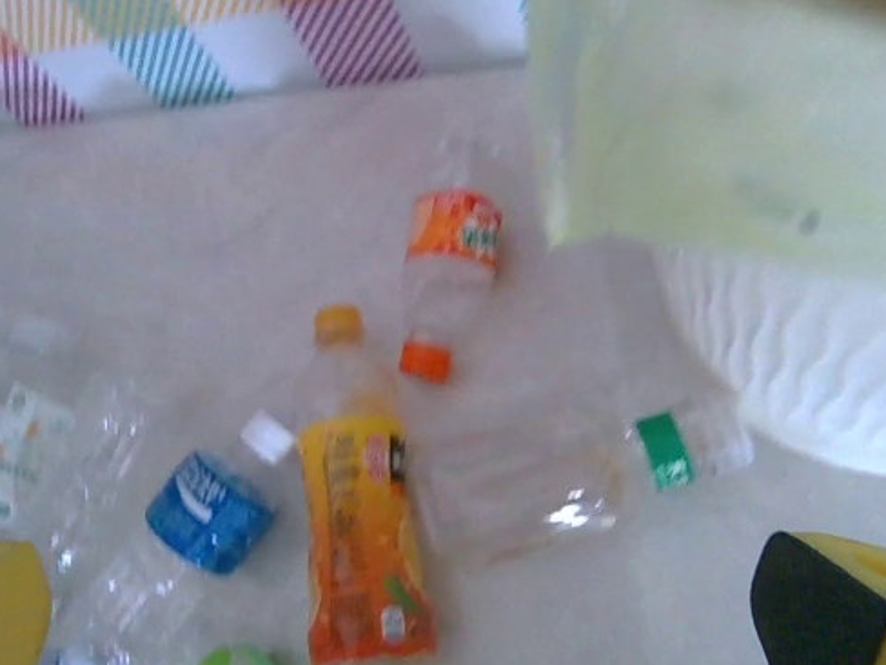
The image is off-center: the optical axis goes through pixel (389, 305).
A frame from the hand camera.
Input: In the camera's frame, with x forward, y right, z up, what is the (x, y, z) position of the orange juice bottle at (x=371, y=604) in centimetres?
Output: (34.2, -0.9, -14.3)
